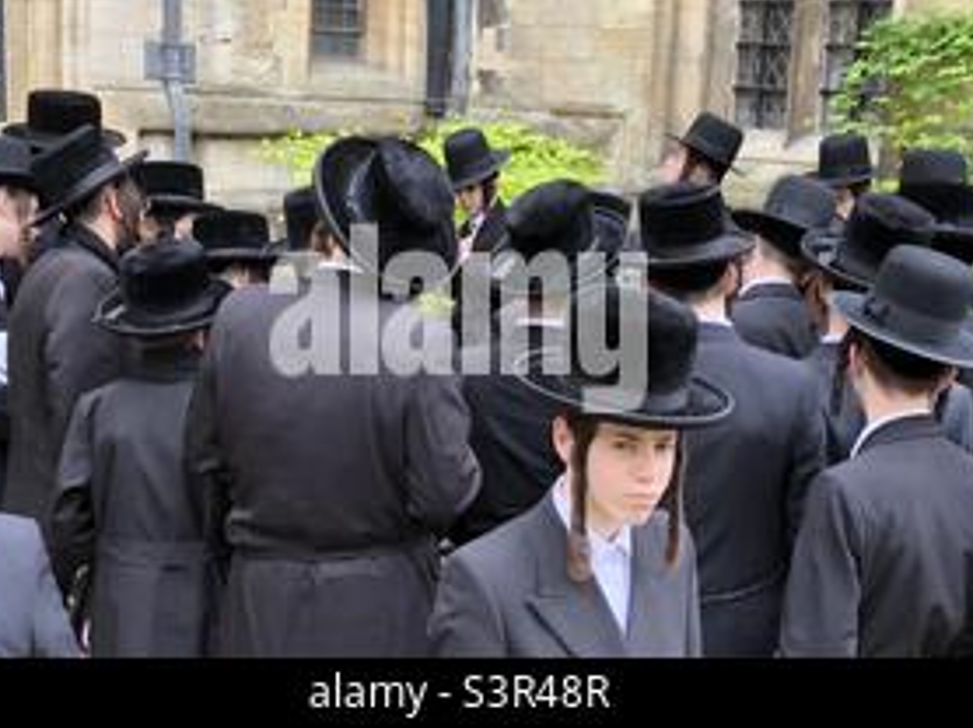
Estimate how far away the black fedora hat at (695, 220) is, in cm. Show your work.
Endpoints: (639, 236), (751, 237)
Physical size ≈ 32.3 cm
Apparent size = √((751 − 639)² + (237 − 236)²) = 112 px
Focal length ≈ 1360 px
Depth = focal length × physical size ÷ apparent size = 1360 × 32.3 ÷ 112 = 392.2 cm
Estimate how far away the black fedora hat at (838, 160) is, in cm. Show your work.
Endpoints: (810, 174), (872, 174)
Physical size ≈ 31.8 cm
Apparent size = 872 − 810 = 62 px
Depth = focal length × physical size ÷ apparent size = 1360 × 31.8 ÷ 62 = 697.5 cm
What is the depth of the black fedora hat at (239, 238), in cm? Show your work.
Endpoints: (191, 235), (270, 233)
Physical size ≈ 31.0 cm
Apparent size = √((270 − 191)² + (235 − 233)²) = 79 px
Depth = focal length × physical size ÷ apparent size = 1360 × 31.0 ÷ 79 = 533.7 cm
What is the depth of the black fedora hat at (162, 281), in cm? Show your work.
Endpoints: (110, 290), (228, 290)
Physical size ≈ 33.5 cm
Apparent size = 228 − 110 = 118 px
Depth = focal length × physical size ÷ apparent size = 1360 × 33.5 ÷ 118 = 386.1 cm
